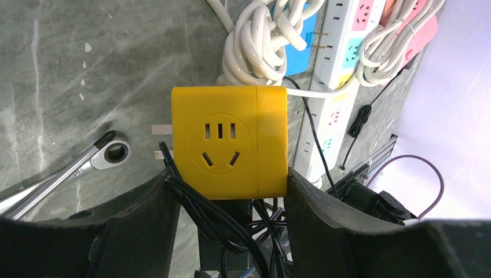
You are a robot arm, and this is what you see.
Which way the yellow cube socket near 229,119 moves to reach the white power strip near 352,18, left or right in the image: right.
the yellow cube socket near 229,119 is the destination; in depth from the camera, the white power strip near 352,18 goes closer
The white power strip near 352,18 is the target; the vertical direction the yellow cube socket near 229,119 needs to travel in the image is up.
